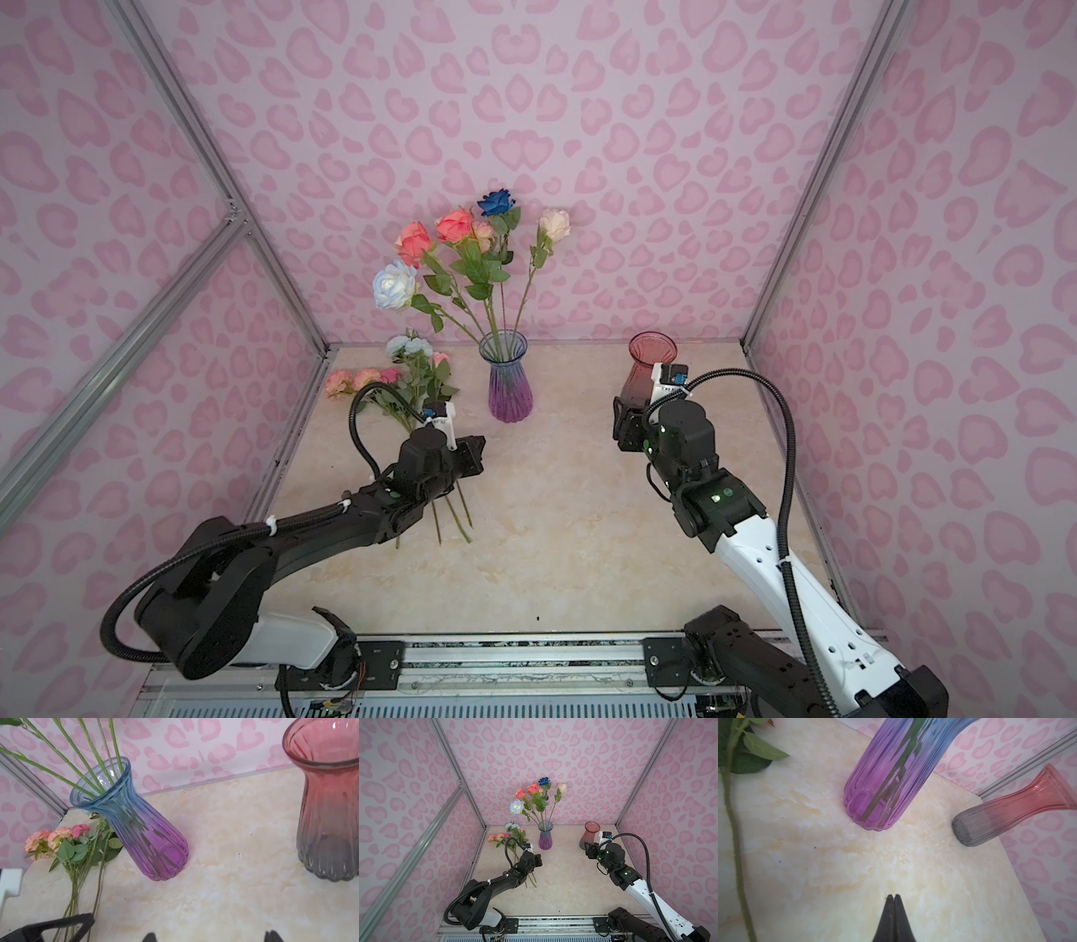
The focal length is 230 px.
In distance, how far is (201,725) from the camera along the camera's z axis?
51.7 centimetres

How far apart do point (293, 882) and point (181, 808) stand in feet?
1.057

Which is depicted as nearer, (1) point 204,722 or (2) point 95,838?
(1) point 204,722

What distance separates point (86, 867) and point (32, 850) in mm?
187

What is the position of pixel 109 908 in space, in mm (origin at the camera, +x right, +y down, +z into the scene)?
(-139, 149, 498)

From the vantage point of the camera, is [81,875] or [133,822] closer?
[133,822]

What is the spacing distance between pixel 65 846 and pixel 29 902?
0.156 m

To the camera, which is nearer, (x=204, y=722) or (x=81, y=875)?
(x=204, y=722)

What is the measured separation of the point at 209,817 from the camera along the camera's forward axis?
0.514 metres

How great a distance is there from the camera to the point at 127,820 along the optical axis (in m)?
0.374

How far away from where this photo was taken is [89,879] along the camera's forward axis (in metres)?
0.582

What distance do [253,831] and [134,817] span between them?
228mm

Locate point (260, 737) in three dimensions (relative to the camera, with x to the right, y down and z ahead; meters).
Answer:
(0.190, -0.202, 0.497)

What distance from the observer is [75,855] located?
2.044 feet

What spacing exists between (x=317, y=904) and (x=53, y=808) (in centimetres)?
88.7

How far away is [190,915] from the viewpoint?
40.1 centimetres

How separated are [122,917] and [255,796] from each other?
363mm

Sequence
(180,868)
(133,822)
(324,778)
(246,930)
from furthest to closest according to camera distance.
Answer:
(180,868), (133,822), (246,930), (324,778)

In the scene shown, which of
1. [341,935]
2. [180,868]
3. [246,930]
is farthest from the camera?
[180,868]

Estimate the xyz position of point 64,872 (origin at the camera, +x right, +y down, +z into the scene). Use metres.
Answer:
(-0.296, 0.101, 0.649)

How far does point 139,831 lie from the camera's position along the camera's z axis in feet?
1.274

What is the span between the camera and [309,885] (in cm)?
33.0

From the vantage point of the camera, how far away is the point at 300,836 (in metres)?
0.316
